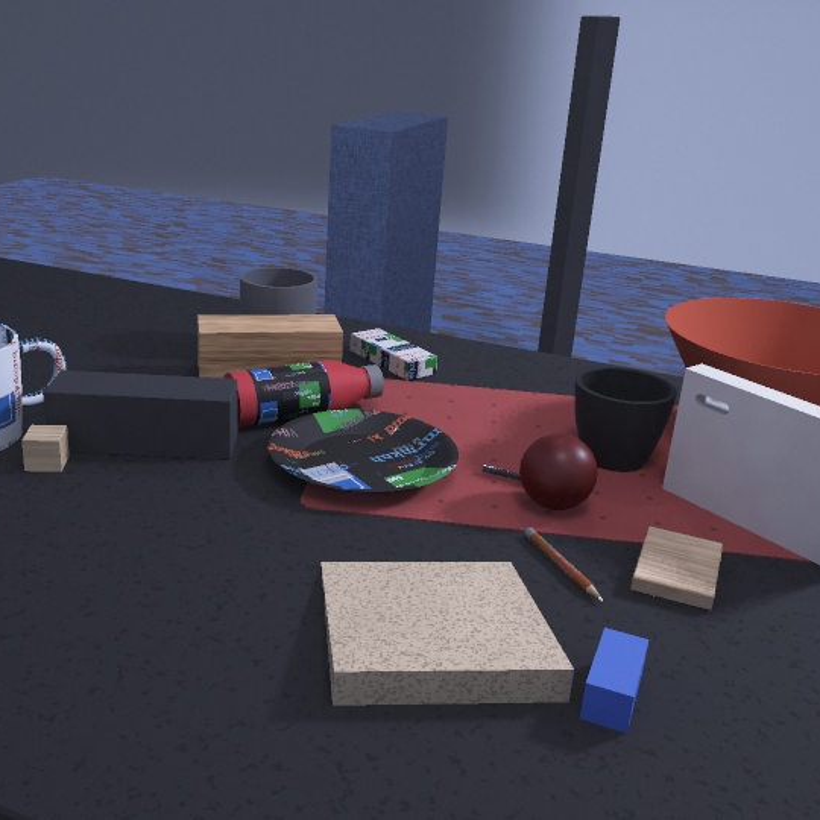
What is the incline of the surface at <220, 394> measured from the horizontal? 2 deg.
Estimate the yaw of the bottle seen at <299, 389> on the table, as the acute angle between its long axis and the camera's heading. 60 deg.
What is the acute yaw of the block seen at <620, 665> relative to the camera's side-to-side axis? 69 deg.
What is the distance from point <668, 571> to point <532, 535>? 9.5 centimeters.
